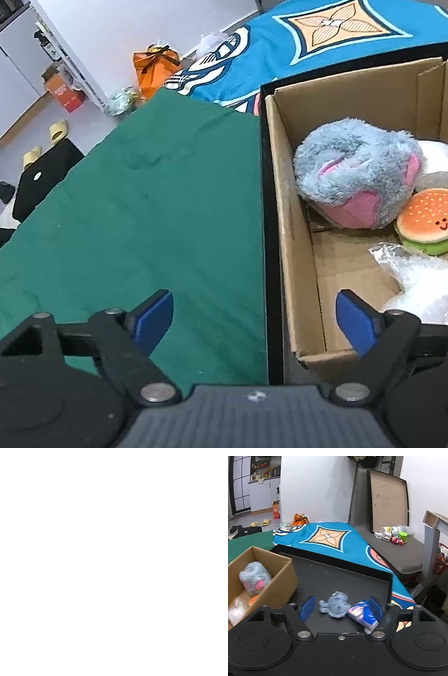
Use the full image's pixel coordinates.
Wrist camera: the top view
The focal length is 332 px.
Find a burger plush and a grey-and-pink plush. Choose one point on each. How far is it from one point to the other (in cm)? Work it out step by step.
Burger plush: at (434, 222), depth ≈ 20.6 cm
Grey-and-pink plush: at (354, 177), depth ≈ 20.9 cm
Difference across the image ≈ 6.6 cm
Depth difference = 20.9 − 20.6 = 0.3 cm
Total distance = √(difference across the image² + depth difference²) = √(6.6² + 0.3²) = 6.6 cm
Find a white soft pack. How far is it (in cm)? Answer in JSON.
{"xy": [438, 161], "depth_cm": 22.5}
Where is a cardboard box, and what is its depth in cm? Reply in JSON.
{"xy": [349, 266], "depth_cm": 24.7}
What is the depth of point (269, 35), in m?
0.499
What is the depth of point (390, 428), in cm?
4.6
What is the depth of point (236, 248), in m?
0.306
